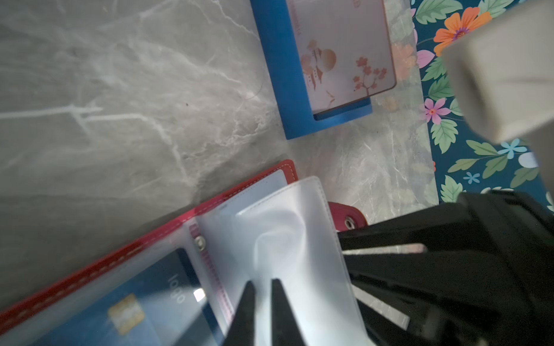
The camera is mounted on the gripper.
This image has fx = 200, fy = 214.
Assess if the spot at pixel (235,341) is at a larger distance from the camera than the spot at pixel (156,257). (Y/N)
N.
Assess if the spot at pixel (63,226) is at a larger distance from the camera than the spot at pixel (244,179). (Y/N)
N.
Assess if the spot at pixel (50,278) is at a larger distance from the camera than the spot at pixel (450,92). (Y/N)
N.
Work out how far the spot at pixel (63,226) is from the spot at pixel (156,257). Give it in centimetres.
3
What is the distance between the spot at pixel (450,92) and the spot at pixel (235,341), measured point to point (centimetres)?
63
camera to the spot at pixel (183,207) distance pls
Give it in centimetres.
10
